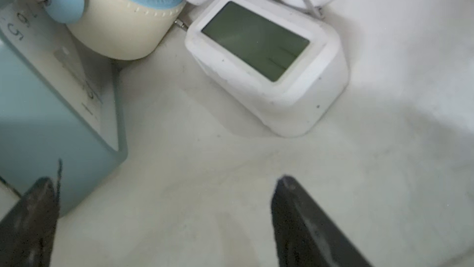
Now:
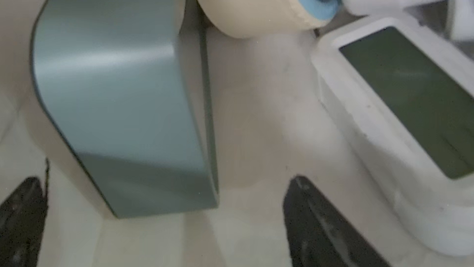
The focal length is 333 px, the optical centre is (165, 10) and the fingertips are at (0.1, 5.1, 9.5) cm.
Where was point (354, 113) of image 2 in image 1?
[217, 69]
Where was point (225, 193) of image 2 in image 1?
[139, 154]
